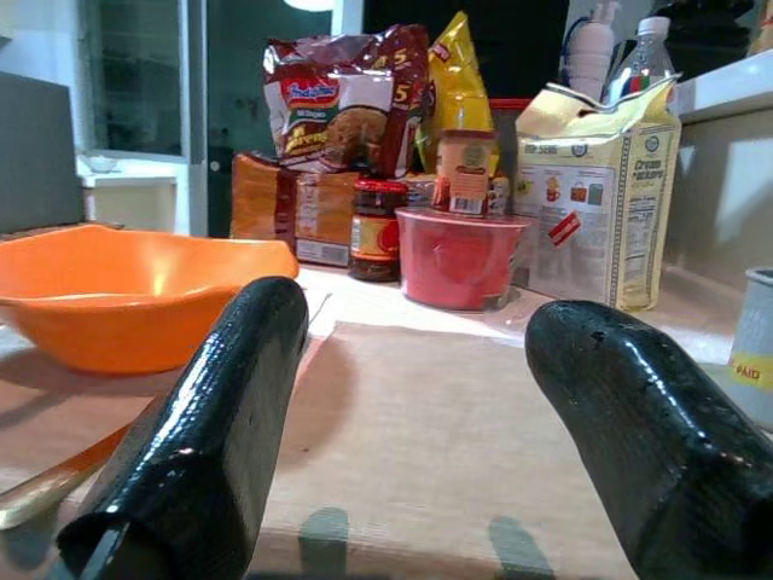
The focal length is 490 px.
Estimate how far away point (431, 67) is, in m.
0.58
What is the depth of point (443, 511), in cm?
18.6
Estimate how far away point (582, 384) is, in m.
0.08
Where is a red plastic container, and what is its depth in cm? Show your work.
Position in the image: (454, 256)
Endpoints: (401, 255), (510, 265)
Size in pixels = sqrt((510 - 401)^2 + (265 - 255)^2) = 109 px
Real size ≈ 10.4 cm
Depth = focal length * real size / size in pixels = 490 * 10.4 / 109 = 46.8 cm
